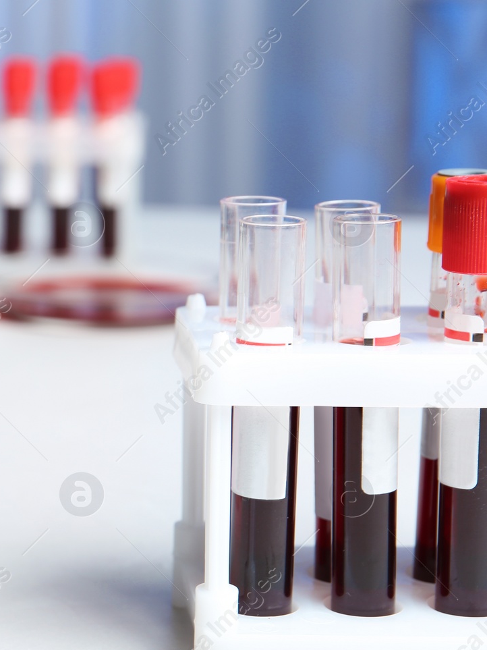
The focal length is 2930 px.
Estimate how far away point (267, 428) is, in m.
0.679
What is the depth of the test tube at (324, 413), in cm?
69.0
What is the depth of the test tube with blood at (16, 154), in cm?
99.5
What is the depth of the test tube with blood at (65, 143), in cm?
99.2
